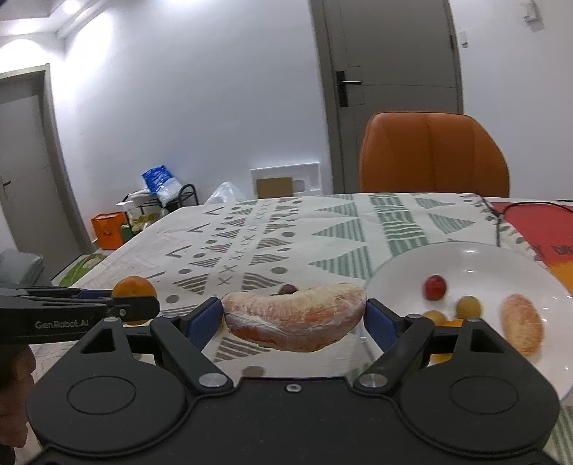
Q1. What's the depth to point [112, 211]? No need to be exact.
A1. Around 219 cm.

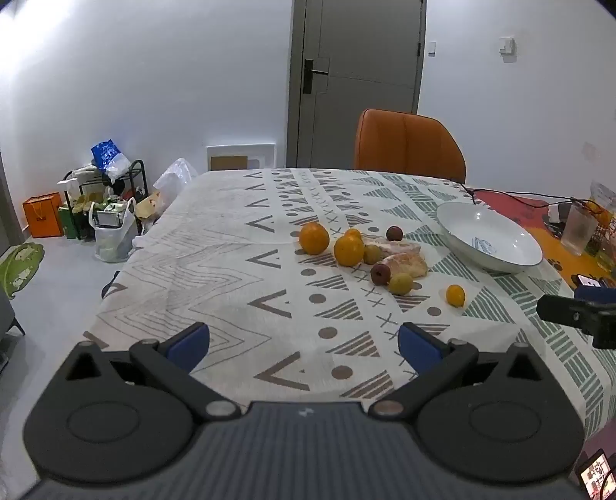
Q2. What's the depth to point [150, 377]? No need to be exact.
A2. Around 7 cm.

